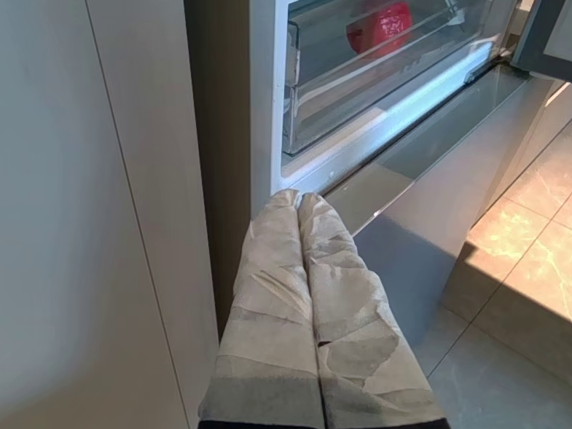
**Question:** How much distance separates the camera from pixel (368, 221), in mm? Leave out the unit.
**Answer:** 518

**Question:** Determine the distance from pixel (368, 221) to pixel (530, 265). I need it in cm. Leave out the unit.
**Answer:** 123.1

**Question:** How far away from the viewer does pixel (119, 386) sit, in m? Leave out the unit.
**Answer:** 0.422

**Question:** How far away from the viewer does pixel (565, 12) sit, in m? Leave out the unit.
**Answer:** 0.681

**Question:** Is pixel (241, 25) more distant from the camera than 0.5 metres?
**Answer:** No

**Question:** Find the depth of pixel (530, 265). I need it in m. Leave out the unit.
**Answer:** 1.532

